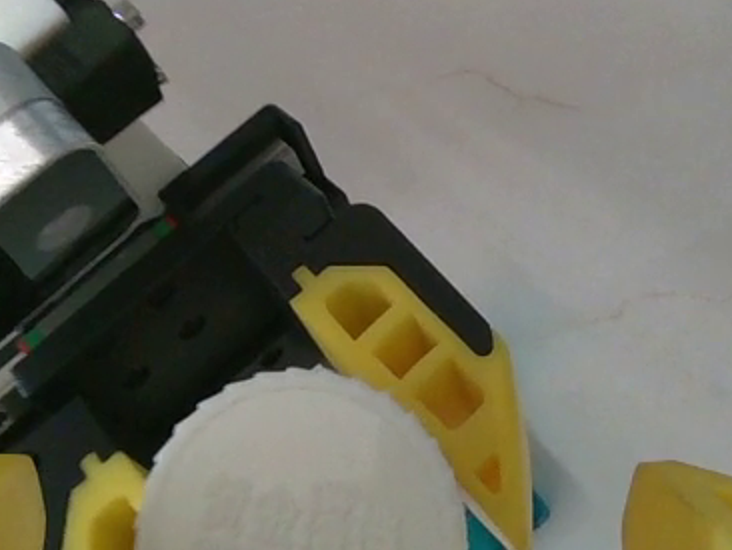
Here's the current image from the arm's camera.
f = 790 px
gripper line-up move for the ribbed white screw cap near x=297, y=545	left 0.4 cm and down 0.1 cm
